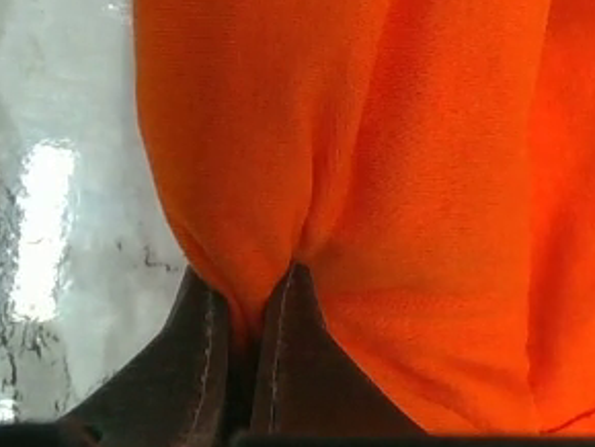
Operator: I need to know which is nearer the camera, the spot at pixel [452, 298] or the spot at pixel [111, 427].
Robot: the spot at pixel [111, 427]
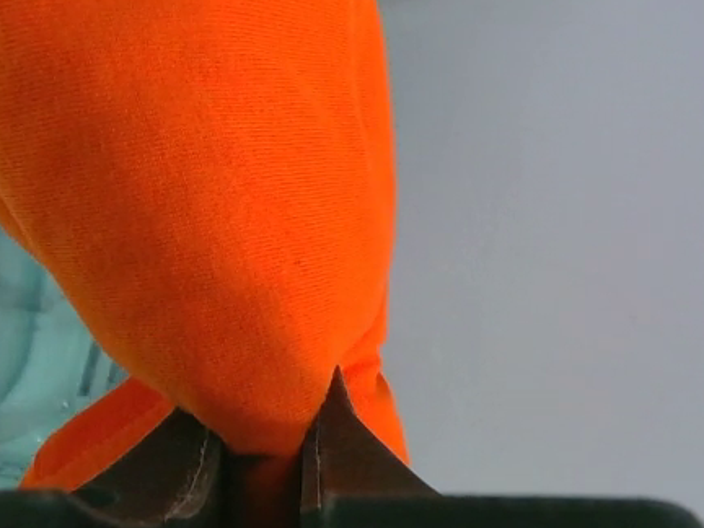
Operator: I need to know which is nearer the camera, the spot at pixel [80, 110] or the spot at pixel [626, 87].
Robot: the spot at pixel [80, 110]
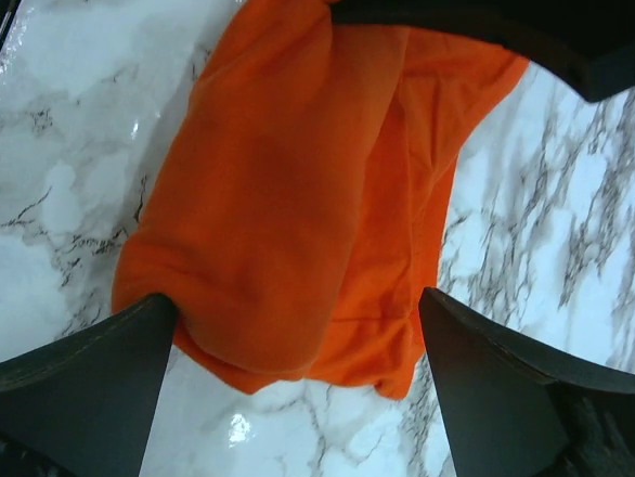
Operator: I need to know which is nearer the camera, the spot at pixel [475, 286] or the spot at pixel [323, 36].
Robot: the spot at pixel [323, 36]
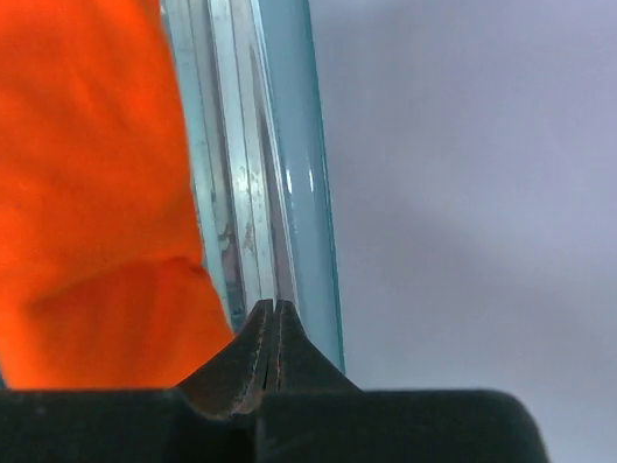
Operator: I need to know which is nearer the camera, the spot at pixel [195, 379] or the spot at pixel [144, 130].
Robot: the spot at pixel [195, 379]
